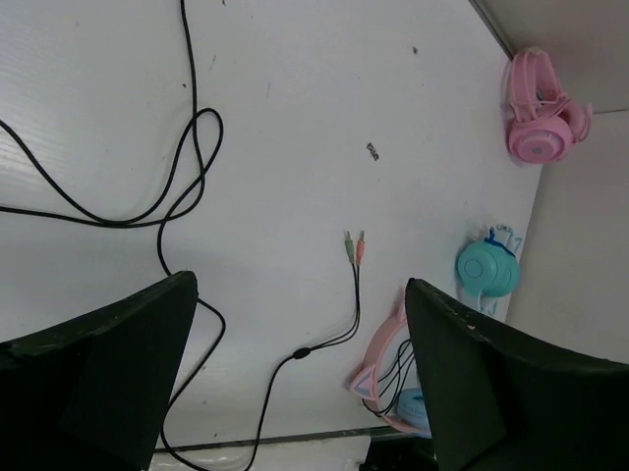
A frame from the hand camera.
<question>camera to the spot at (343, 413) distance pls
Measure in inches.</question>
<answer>21.4 inches from the camera.</answer>
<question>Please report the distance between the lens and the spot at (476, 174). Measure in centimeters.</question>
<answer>Depth: 70.0 centimeters.</answer>
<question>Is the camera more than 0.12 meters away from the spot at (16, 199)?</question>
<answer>Yep</answer>
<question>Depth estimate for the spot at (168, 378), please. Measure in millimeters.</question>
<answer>The spot at (168, 378) sits about 125 millimeters away.</answer>
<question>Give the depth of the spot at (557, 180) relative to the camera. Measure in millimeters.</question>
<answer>The spot at (557, 180) sits about 878 millimeters away.</answer>
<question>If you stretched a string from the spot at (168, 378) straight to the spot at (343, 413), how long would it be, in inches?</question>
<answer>I get 18.7 inches.</answer>
